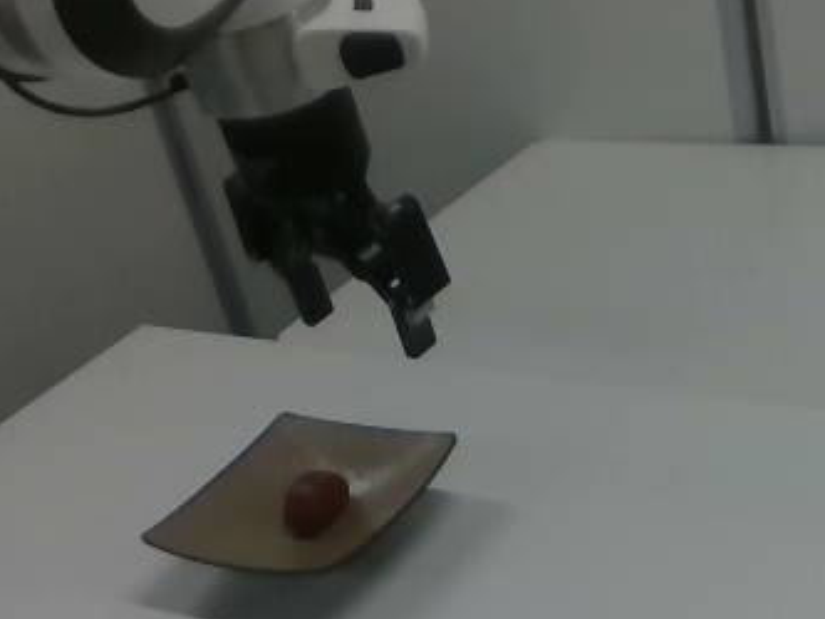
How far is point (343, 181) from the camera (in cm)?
83.8
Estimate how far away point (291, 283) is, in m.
0.932
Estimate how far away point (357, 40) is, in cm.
78.9
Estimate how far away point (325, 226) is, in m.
0.860
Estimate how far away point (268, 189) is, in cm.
83.2
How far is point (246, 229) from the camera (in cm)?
92.1
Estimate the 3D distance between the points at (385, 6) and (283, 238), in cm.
16.0
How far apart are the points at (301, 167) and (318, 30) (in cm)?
7.8
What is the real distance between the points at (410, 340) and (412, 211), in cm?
8.6
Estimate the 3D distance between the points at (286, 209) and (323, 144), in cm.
7.5
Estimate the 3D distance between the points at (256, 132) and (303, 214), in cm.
7.2
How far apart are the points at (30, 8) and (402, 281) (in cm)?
24.9
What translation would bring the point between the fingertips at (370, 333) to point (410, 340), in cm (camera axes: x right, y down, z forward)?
3.1, 0.8, -4.1
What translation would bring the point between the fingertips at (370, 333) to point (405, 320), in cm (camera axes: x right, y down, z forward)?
2.9, -0.3, -4.8
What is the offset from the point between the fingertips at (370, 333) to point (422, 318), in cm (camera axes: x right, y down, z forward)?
3.9, -0.5, -4.7
